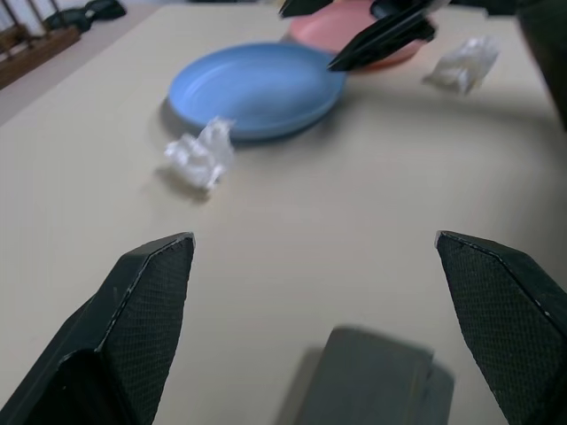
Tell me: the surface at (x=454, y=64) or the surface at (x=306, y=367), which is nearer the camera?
the surface at (x=306, y=367)

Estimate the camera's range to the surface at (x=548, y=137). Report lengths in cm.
31.5 cm

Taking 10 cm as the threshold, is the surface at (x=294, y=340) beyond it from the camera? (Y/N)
Y

